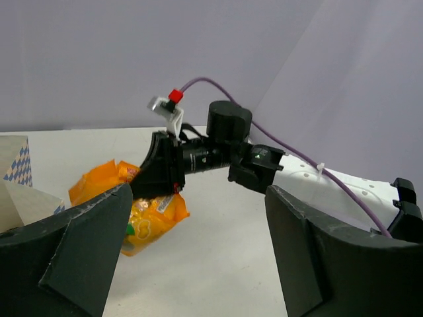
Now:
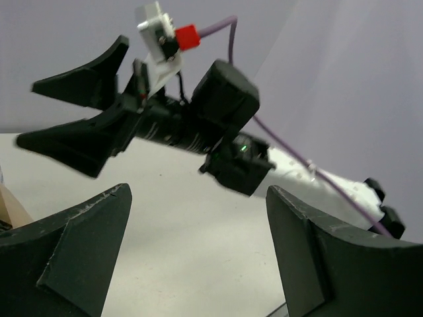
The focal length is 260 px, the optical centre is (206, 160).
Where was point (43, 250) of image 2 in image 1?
on the gripper
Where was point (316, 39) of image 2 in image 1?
[350, 30]
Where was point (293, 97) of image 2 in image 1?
[321, 93]
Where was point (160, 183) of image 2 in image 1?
hidden
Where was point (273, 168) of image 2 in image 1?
moved
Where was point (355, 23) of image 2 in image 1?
[398, 11]
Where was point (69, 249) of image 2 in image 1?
on the gripper
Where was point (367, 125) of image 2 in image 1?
[405, 127]
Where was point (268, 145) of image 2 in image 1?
moved
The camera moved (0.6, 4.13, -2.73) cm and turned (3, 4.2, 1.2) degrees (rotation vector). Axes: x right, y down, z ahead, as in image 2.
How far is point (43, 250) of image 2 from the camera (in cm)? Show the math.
In image 1: it moves with the camera, so can't triangulate
Depth ≈ 7.3 cm
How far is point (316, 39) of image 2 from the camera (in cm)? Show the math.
In image 1: (350, 30)
Lens distortion: small
Corrected for the turn = (350, 30) rotated by (-3, -4.2, -1.2) degrees = (321, 48)
Shift in y = 48 - 39 = 9 px, too small to triangulate
Depth ≈ 84.5 cm
